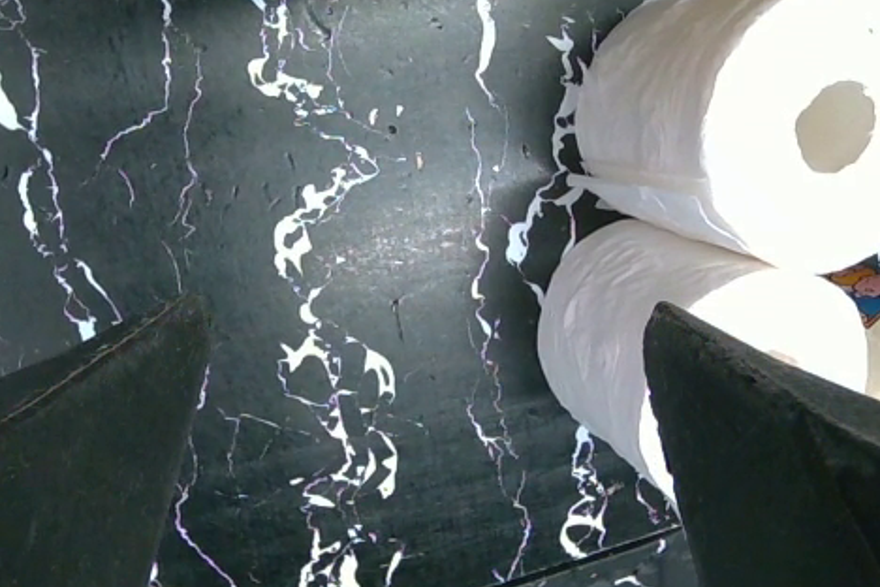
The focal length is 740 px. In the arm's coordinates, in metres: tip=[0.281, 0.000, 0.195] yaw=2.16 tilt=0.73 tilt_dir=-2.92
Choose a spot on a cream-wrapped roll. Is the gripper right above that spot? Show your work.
Cream-wrapped roll: at (634, 264)
Spot straight below the gripper: (302, 185)
Gap right in the image ≈ 0.133 m
Gap up in the image ≈ -0.032 m
Image right, in the arm's axes = (cos(yaw), sin(yaw)) = (cos(2.16), sin(2.16)) = (-0.556, 0.831)
Image up, in the arm's axes = (-sin(yaw), cos(yaw)) = (-0.831, -0.556)
Move = gap right * image right + gap up * image up = 0.133 * (-0.556, 0.831) + (-0.032) * (-0.831, -0.556) = (-0.047, 0.128) m
Target = tip + move = (0.281, 0.000) + (-0.047, 0.128) = (0.234, 0.128) m
Distance to move = sqrt((-0.047)^2 + 0.128^2) = 0.136 m
Lined up (within 0.02 m)? 0.136 >= 0.02, so no
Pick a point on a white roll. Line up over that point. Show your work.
White roll: at (768, 117)
Spot straight below the gripper: (302, 185)
Gap right in the image ≈ 0.148 m
Gap up in the image ≈ 0.032 m
Image right, in the arm's axes = (cos(yaw), sin(yaw)) = (cos(2.16), sin(2.16)) = (-0.556, 0.831)
Image up, in the arm's axes = (-sin(yaw), cos(yaw)) = (-0.831, -0.556)
Move = gap right * image right + gap up * image up = 0.148 * (-0.556, 0.831) + 0.032 * (-0.831, -0.556) = (-0.109, 0.105) m
Target = tip + move = (0.281, 0.000) + (-0.109, 0.105) = (0.172, 0.105) m
Distance to move = sqrt((-0.109)^2 + 0.105^2) = 0.151 m
Lined up before the move (within 0.02 m)? 0.151 >= 0.02, so no
